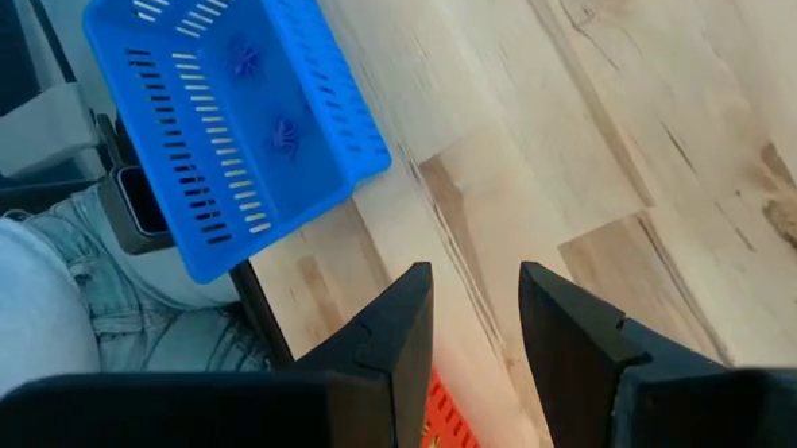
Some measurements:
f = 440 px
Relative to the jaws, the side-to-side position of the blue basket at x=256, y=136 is 11.9 centimeters to the left.
